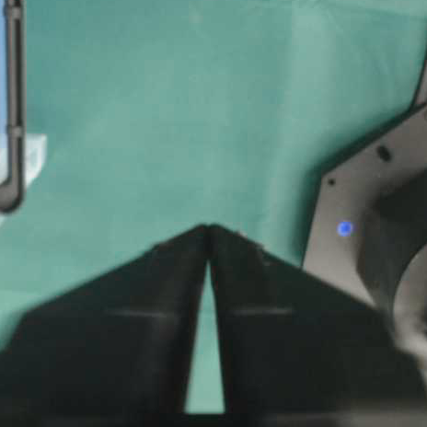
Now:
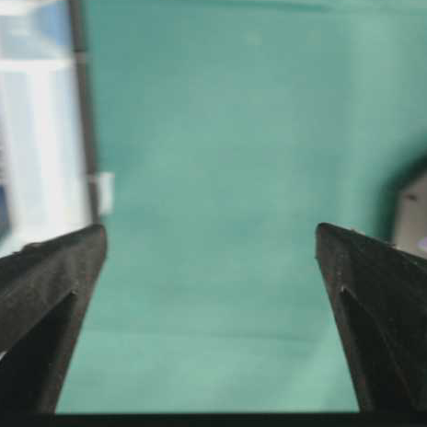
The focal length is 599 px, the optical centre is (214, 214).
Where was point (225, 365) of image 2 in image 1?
hidden
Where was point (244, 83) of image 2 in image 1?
[182, 58]
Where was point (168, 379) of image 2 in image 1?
hidden
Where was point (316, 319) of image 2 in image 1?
hidden
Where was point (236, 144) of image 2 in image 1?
[171, 117]
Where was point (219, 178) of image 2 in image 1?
[152, 149]
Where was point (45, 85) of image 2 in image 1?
out of view
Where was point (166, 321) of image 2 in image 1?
hidden
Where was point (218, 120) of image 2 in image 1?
[155, 92]
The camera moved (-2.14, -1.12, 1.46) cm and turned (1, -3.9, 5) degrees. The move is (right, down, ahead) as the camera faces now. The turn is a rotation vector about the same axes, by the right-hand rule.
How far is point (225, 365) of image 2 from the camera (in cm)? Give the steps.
Same point in image 1: hidden, so can't triangulate
Depth by eye ≈ 46.5 cm
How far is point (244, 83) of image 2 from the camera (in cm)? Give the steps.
Same point in image 1: (182, 58)
Lens distortion: small
Without the rotation = (182, 58) rotated by (-1, 3.9, -5) degrees = (210, 71)
Parallax in x = 210 - 244 = -34 px
Pixels from centre = 210 - 214 = -4 px
Depth = (focal length · move right - pixels from centre · move ahead) / parallax = (599 · (-2.14) - (-4) · 1.46) / (-34) = (-1281.86 - (-5.84)) / (-34) = -1276.02 / (-34) = 37.5 cm
